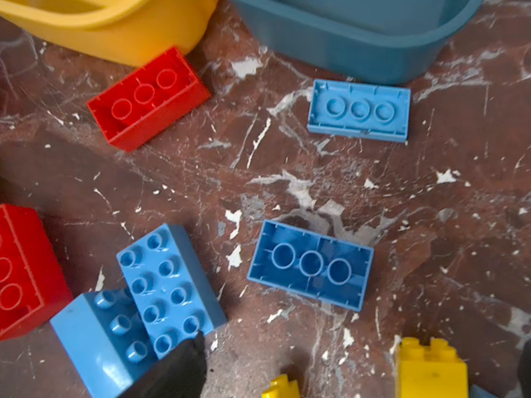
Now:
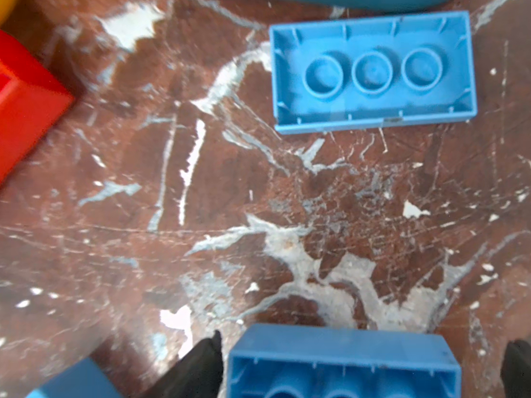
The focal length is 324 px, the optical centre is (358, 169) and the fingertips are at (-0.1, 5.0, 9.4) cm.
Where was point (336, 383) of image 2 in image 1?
[312, 247]
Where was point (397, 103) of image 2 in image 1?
[368, 126]
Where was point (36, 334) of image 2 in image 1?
[158, 209]
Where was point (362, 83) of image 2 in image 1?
[353, 113]
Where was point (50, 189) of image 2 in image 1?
[185, 137]
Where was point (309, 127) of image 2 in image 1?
[323, 128]
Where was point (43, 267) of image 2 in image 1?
[171, 175]
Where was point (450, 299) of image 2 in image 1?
[381, 235]
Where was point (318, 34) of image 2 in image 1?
[336, 87]
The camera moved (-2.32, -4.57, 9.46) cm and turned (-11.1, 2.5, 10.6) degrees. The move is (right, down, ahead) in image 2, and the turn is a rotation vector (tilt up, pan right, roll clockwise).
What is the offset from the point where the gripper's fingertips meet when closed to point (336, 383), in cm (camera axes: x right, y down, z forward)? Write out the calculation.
Same point in image 1: (312, 247)
Lens distortion: small
Corrected for the turn = (312, 247) rotated by (11.1, -2.5, -10.6) degrees = (308, 192)
Disparity in y = 192 - 383 = -191 px
Pixels from centre = 192 - 169 = 23 px
Depth = (focal length * move down - pixels from centre * move ahead) / disparity = (324 * (-4.57) - 23 * 9.46) / (-191) = (-1480.68 - 217.58) / (-191) = -1698.26 / (-191) = 8.9 cm
Right of the camera ≈ -0.6 cm
Down from the camera ≈ 5.5 cm
Offset = (right, down, depth) - fingertips = (-0.6, 5.5, 8.9) - (-0.1, 5.0, 9.4) = (-0.5, 0.5, -0.5) cm
Between the fingers? yes
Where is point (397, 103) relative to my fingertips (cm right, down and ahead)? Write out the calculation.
Same point in image 1: (368, 126)
Lens distortion: small
Corrected for the turn = (368, 126) rotated by (11.1, -2.5, -10.6) degrees = (340, 60)
Disparity in x = 340 - 397 = -57 px
Pixels from centre = 340 - 358 = -18 px
Depth = (focal length * move right - pixels from centre * move ahead) / disparity = (324 * (-2.32) - (-18) * 9.46) / (-57) = (-751.68 - (-170.28)) / (-57) = -581.4 / (-57) = 10.2 cm
Right of the camera = (x - centre x) * depth / focal length = (397 - 358) * 10.2 / 324 = 1.2 cm
Down from the camera = (y - centre y) * depth / focal length = (103 - 169) * 10.2 / 324 = -2.1 cm
Offset = (right, down, depth) - fingertips = (1.2, -2.1, 10.2) - (-0.1, 5.0, 9.4) = (1.3, -7.1, 0.8) cm
Between the fingers? no
